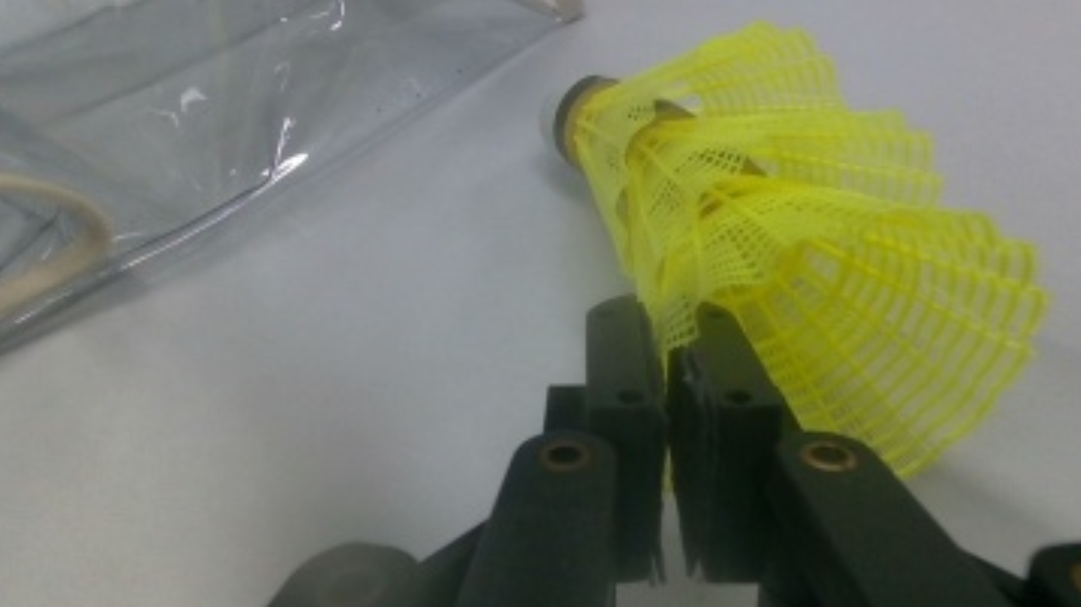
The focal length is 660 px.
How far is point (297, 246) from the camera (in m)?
0.192
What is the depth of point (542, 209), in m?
0.189
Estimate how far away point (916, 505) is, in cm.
6.2
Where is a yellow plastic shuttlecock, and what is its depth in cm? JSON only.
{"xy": [768, 185], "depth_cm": 10.8}
